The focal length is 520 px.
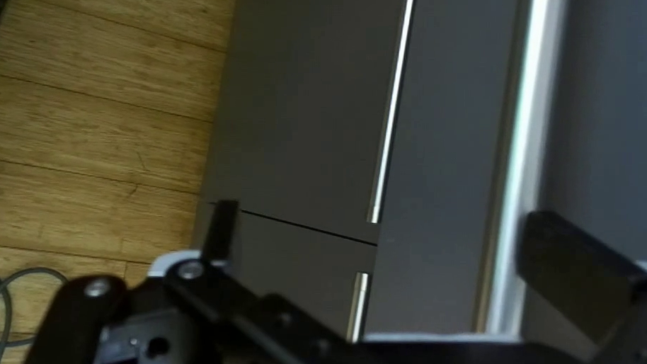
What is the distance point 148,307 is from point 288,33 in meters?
0.555

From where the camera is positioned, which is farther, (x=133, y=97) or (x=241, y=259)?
(x=133, y=97)

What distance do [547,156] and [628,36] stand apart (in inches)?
2.12

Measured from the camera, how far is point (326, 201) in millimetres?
447

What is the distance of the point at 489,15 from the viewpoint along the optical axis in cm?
24.5

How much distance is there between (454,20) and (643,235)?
0.145 m

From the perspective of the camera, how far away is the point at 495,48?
0.236m

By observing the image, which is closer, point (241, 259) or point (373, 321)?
point (373, 321)

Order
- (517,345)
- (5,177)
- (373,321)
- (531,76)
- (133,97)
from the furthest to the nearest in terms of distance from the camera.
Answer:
(133,97)
(5,177)
(373,321)
(531,76)
(517,345)

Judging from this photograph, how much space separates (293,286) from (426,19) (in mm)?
276

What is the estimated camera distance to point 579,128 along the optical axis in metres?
0.190

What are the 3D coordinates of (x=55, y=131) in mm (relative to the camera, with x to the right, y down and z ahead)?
(-447, -83, 829)

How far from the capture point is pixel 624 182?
0.177 m

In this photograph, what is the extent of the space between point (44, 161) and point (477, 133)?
2.591 feet

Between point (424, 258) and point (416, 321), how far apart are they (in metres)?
0.029

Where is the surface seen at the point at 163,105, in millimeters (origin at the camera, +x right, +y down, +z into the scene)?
(-288, -137, 907)

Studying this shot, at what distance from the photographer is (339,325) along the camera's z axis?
39.0 centimetres

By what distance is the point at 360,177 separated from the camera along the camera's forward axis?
40.4cm

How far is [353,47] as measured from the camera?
0.461 m

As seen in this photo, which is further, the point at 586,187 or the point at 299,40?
the point at 299,40

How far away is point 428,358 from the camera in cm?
9.3

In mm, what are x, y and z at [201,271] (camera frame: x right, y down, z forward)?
(-27, 20, 113)

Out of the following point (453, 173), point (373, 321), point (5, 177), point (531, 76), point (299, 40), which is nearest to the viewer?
point (531, 76)
